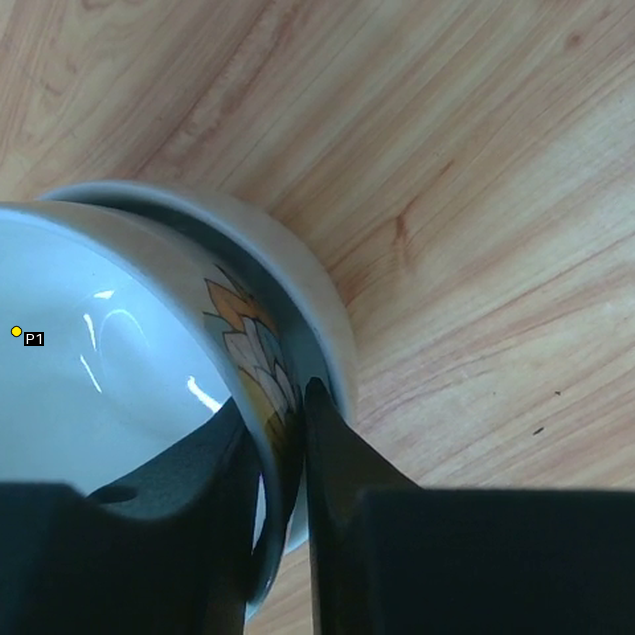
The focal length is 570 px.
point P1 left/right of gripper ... left
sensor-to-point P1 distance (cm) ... 15.3
